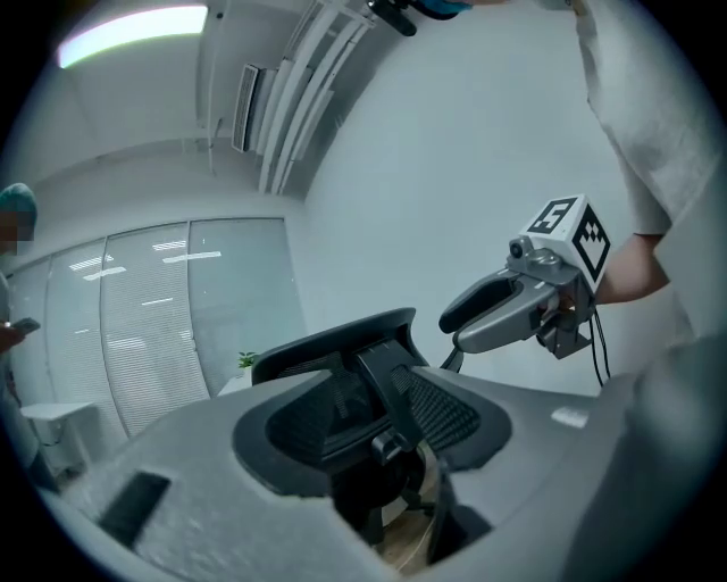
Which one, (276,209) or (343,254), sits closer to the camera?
(343,254)

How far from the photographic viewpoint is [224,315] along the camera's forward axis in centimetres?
149.0

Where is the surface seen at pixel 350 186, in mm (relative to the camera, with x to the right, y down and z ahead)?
(-124, -851, 1287)

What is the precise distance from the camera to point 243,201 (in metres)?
1.858

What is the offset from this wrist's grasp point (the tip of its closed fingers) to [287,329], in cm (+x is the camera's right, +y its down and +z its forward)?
(-89.9, 39.6, 173.8)

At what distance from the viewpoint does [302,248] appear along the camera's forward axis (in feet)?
7.237

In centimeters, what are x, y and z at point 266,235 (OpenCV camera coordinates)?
(-126.8, -69.5, 196.6)

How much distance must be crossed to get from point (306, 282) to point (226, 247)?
3.467 feet

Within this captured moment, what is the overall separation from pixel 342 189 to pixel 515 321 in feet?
5.282

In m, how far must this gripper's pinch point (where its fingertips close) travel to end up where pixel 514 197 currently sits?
0.631

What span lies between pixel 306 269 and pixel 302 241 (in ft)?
1.395

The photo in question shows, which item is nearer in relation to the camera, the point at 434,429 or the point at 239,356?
the point at 434,429

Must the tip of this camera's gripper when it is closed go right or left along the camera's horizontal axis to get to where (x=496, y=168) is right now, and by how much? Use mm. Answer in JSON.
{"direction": "right", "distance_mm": 420}

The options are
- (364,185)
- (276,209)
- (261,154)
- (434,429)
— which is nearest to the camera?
(434,429)

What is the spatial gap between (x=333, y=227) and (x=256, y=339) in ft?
4.656

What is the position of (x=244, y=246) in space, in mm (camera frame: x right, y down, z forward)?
(-1445, -527, 1776)

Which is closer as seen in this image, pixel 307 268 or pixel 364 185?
pixel 364 185

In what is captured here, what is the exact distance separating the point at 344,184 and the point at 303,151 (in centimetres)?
100.4

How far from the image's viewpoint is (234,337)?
58.98 inches

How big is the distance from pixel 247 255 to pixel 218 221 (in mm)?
598

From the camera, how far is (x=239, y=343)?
150.9cm

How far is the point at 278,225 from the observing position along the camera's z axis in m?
2.093

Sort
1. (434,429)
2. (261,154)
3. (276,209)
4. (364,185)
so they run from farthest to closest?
(276,209) → (261,154) → (364,185) → (434,429)

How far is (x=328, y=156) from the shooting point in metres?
1.553

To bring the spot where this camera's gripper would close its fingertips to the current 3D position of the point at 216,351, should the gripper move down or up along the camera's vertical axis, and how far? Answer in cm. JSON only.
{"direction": "down", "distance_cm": 57.0}

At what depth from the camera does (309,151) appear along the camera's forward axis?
1.947m

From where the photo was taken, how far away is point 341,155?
1.365 m
